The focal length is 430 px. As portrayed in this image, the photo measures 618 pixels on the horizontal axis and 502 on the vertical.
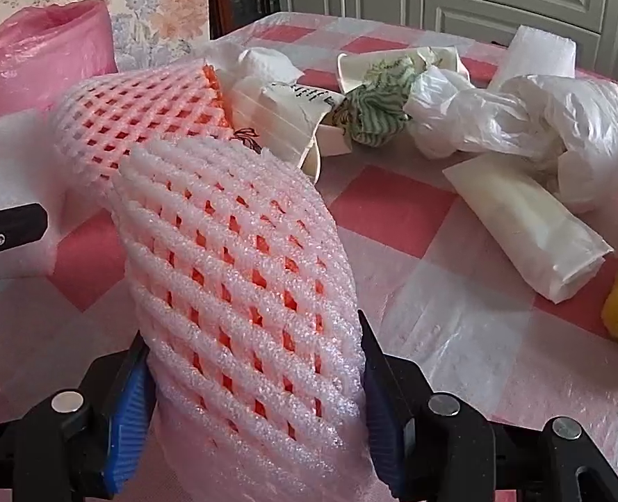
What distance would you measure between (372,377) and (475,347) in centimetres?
8.8

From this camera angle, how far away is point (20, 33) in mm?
396

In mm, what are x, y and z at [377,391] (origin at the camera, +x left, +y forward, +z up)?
(-15, 90, -30)

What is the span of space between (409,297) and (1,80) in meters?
0.328

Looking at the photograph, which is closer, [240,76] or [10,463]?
[10,463]

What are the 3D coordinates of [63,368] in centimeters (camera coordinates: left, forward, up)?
(10.4, 15.9, -5.3)

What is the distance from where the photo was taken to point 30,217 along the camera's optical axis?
167 millimetres

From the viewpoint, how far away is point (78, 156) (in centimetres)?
16.9

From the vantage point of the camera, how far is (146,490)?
0.126 m

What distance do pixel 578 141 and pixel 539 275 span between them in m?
0.071

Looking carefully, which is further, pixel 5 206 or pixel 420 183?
pixel 420 183

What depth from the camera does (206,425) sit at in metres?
0.089

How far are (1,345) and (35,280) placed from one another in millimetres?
43

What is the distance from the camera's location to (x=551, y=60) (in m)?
0.260

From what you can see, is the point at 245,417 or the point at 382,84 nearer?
the point at 245,417

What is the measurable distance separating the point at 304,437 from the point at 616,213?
0.769 feet

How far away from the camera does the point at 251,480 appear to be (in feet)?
0.286

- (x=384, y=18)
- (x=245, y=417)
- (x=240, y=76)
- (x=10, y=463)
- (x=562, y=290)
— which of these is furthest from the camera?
(x=384, y=18)

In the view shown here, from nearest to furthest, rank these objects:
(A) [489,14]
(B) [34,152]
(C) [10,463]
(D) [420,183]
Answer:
1. (C) [10,463]
2. (B) [34,152]
3. (D) [420,183]
4. (A) [489,14]

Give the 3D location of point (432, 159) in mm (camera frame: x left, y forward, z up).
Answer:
(-77, 254, 55)

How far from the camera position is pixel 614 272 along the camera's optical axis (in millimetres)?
182

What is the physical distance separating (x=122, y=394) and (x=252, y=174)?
0.208 feet

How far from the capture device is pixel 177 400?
0.091 metres
